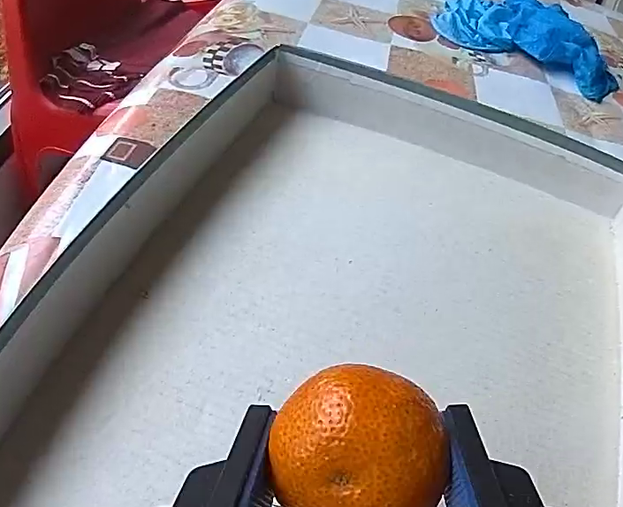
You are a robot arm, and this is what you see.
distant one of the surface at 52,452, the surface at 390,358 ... The surface at 390,358
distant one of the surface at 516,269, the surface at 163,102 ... The surface at 163,102
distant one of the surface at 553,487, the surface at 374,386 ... The surface at 553,487
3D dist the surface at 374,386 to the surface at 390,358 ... 0.092 meters
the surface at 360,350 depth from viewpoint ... 0.193 meters
